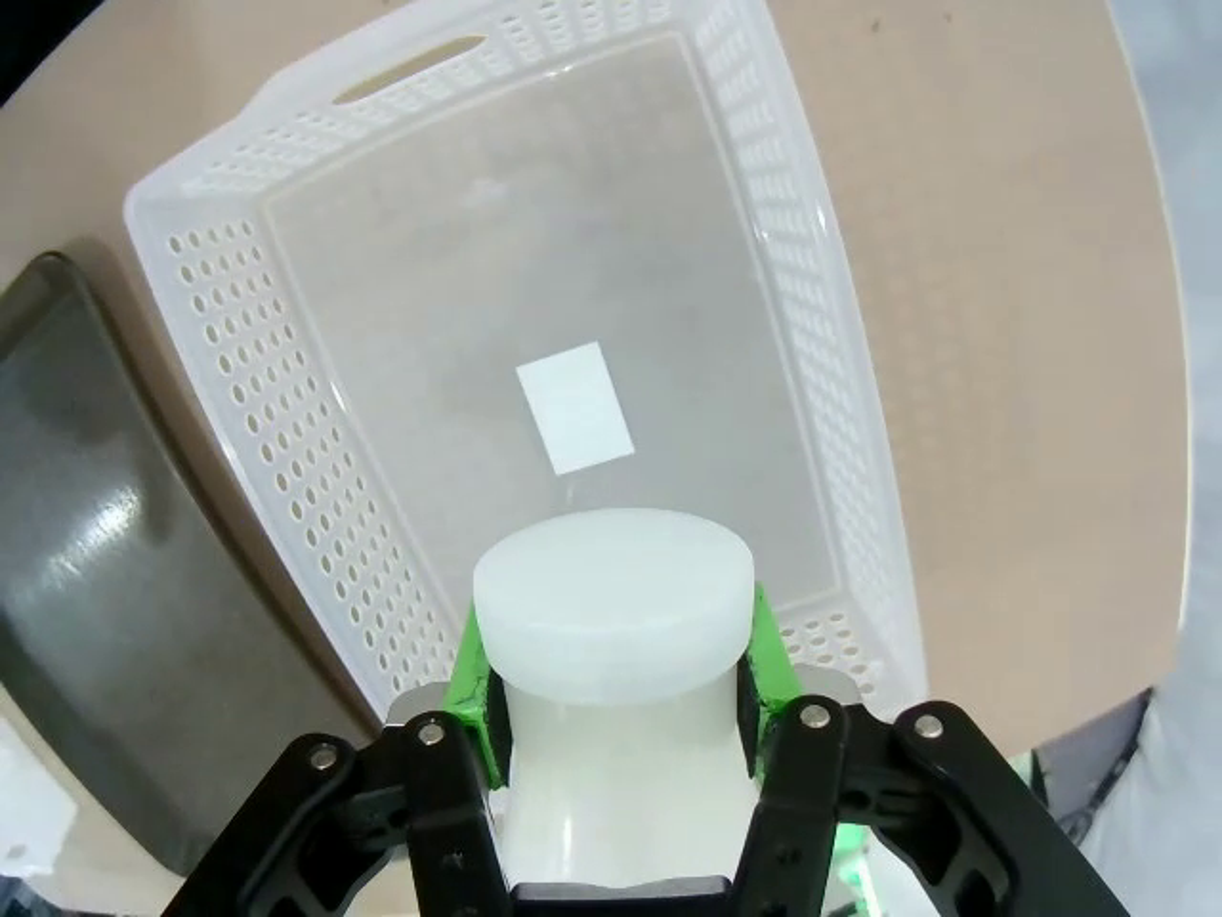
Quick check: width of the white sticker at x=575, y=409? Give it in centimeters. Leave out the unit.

3.6

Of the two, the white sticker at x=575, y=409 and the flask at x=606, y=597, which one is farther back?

white sticker

